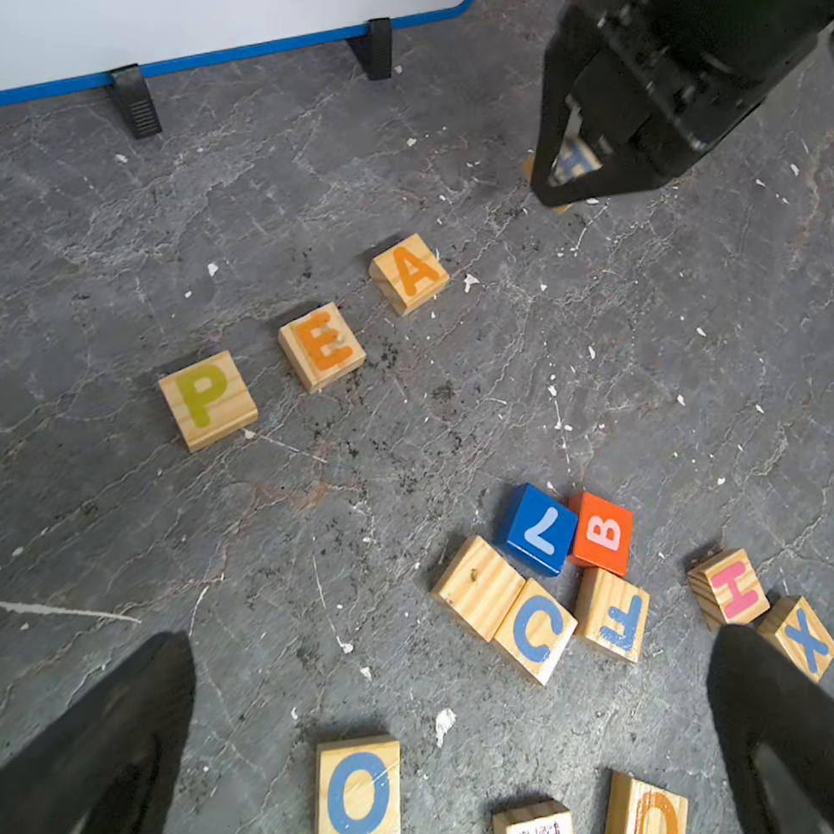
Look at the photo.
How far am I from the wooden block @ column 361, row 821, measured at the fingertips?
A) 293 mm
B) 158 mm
B) 158 mm
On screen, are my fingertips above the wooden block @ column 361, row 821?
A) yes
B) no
A) yes
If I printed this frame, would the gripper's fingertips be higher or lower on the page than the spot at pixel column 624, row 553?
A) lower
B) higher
A) lower
